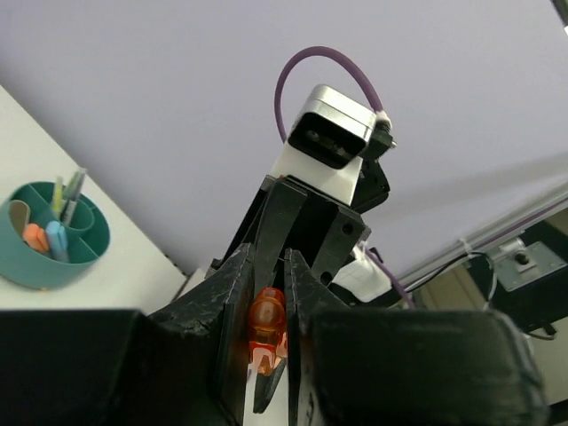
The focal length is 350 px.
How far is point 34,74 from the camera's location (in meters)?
0.724

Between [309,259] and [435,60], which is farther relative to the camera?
[435,60]

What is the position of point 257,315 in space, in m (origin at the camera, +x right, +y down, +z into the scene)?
(-0.008, 0.032, 0.111)

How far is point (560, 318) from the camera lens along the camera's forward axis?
62.2 centimetres

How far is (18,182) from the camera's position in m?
0.601

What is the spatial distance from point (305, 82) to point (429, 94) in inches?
9.02

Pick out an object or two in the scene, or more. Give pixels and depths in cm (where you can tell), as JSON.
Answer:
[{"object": "clear orange cap", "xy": [267, 321]}, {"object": "teal cup", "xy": [52, 266], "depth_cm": 47.5}]

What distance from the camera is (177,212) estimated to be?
0.808 metres

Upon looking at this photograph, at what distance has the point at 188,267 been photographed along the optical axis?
0.860 meters

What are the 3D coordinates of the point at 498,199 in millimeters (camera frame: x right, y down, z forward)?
(427, -34, 689)

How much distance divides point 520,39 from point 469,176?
24.3cm

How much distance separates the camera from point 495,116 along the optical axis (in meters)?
0.631

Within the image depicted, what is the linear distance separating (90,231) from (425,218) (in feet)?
2.075

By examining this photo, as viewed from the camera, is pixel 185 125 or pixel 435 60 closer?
pixel 435 60

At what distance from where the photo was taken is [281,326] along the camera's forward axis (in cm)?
11.2

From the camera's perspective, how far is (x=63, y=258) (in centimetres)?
49.9

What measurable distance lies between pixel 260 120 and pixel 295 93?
8.9 cm

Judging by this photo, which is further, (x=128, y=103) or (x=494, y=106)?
(x=128, y=103)
